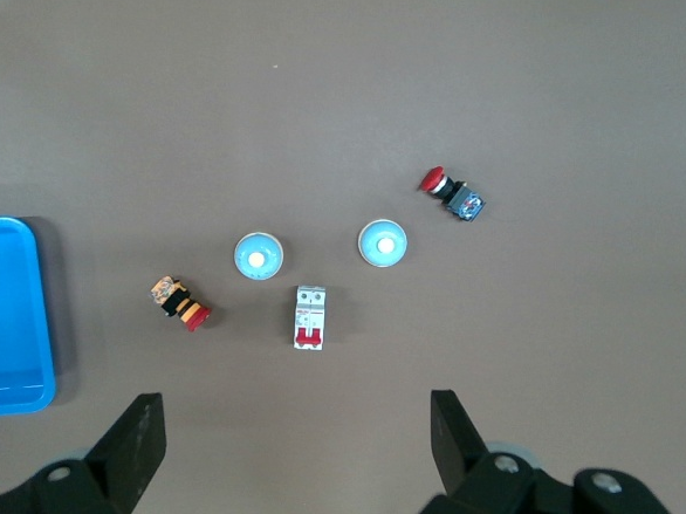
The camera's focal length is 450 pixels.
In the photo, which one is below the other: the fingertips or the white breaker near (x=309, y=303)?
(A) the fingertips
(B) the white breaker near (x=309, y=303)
(A) the fingertips
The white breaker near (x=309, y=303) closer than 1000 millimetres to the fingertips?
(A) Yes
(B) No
(A) Yes
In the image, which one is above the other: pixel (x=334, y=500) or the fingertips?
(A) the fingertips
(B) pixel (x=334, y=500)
(A) the fingertips
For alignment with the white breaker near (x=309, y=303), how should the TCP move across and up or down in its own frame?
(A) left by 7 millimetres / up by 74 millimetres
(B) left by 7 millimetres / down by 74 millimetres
(B) left by 7 millimetres / down by 74 millimetres
